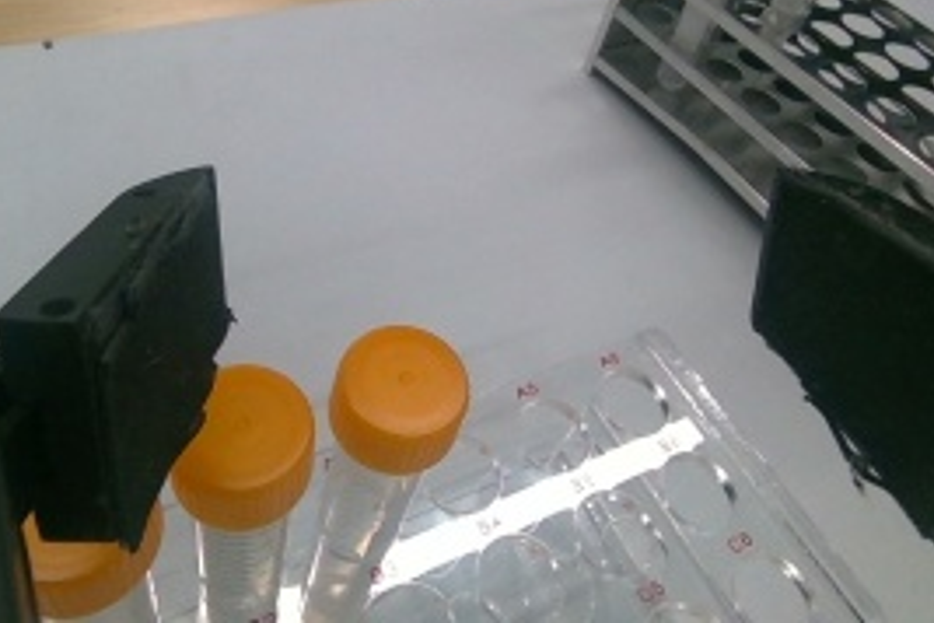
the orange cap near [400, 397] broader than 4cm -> no
